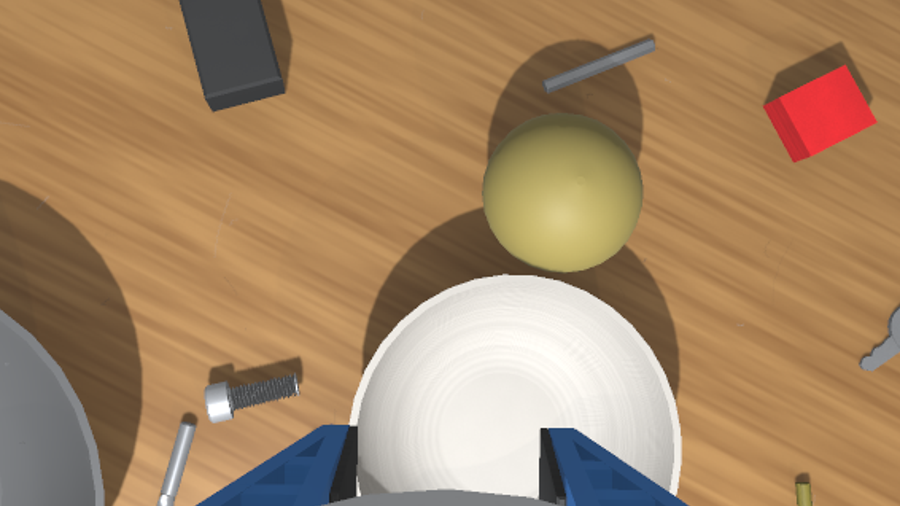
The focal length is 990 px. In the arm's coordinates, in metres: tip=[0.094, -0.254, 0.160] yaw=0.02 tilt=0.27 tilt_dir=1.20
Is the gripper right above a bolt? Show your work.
Bolt: at (245, 397)
Where the gripper would land: (383, 380)
Gap right in the image ~ -0.055 m
Gap up in the image ~ -0.008 m
Image right, in the arm's axes = (cos(yaw), sin(yaw)) = (cos(0.02), sin(0.02)) = (1.000, 0.020)
Image up, in the arm's axes = (-sin(yaw), cos(yaw)) = (-0.020, 1.000)
Move = gap right * image right + gap up * image up = -0.055 * (1.000, 0.020) + (-0.008) * (-0.020, 1.000) = (-0.055, -0.009) m
Target = tip + move = (0.094, -0.254) + (-0.055, -0.009) = (0.039, -0.263) m
Length of the move = sqrt((-0.055)**2 + (-0.009)**2) = 0.056 m
Lined up (within 0.02 m)? 0.056 >= 0.02, so no
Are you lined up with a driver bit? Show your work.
Driver bit: at (598, 66)
Where the gripper would land: (383, 380)
Gap right in the image ~ 0.097 m
Gap up in the image ~ 0.140 m
Image right, in the arm's axes = (cos(yaw), sin(yaw)) = (cos(0.02), sin(0.02)) = (1.000, 0.020)
Image up, in the arm's axes = (-sin(yaw), cos(yaw)) = (-0.020, 1.000)
Move = gap right * image right + gap up * image up = 0.097 * (1.000, 0.020) + 0.140 * (-0.020, 1.000) = (0.094, 0.142) m
Target = tip + move = (0.094, -0.254) + (0.094, 0.142) = (0.188, -0.112) m
Length of the move = sqrt(0.094**2 + 0.142**2) = 0.170 m
Lined up (within 0.02 m)? 0.170 >= 0.02, so no
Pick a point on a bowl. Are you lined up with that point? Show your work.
Bowl: at (509, 384)
Where the gripper would land: (383, 380)
Gap right in the image ~ 0.056 m
Gap up in the image ~ -0.002 m
Image right, in the arm's axes = (cos(yaw), sin(yaw)) = (cos(0.02), sin(0.02)) = (1.000, 0.020)
Image up, in the arm's axes = (-sin(yaw), cos(yaw)) = (-0.020, 1.000)
Move = gap right * image right + gap up * image up = 0.056 * (1.000, 0.020) + (-0.002) * (-0.020, 1.000) = (0.056, -0.001) m
Target = tip + move = (0.094, -0.254) + (0.056, -0.001) = (0.150, -0.255) m
Length of the move = sqrt(0.056**2 + (-0.001)**2) = 0.056 m
Lined up (within 0.02 m)? 0.056 >= 0.02, so no
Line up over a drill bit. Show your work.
Drill bit: at (174, 473)
Where the gripper would land: (383, 380)
Gap right in the image ~ -0.084 m
Gap up in the image ~ -0.038 m
Image right, in the arm's axes = (cos(yaw), sin(yaw)) = (cos(0.02), sin(0.02)) = (1.000, 0.020)
Image up, in the arm's axes = (-sin(yaw), cos(yaw)) = (-0.020, 1.000)
Move = gap right * image right + gap up * image up = -0.084 * (1.000, 0.020) + (-0.038) * (-0.020, 1.000) = (-0.083, -0.040) m
Target = tip + move = (0.094, -0.254) + (-0.083, -0.040) = (0.011, -0.294) m
Length of the move = sqrt((-0.083)**2 + (-0.040)**2) = 0.092 m
Lined up before the move (within 0.02 m)? 0.092 >= 0.02, so no
